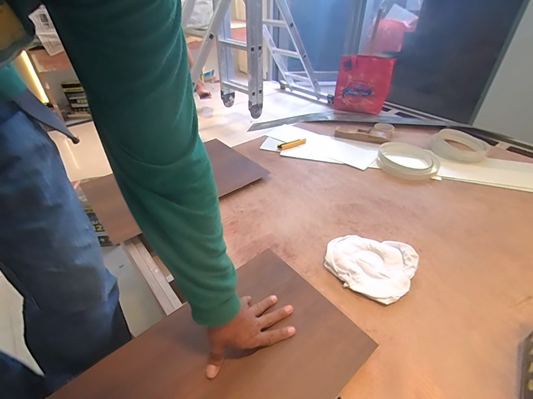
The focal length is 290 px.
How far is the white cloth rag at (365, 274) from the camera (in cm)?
69.4
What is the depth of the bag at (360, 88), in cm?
142.4
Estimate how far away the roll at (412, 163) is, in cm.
107.5
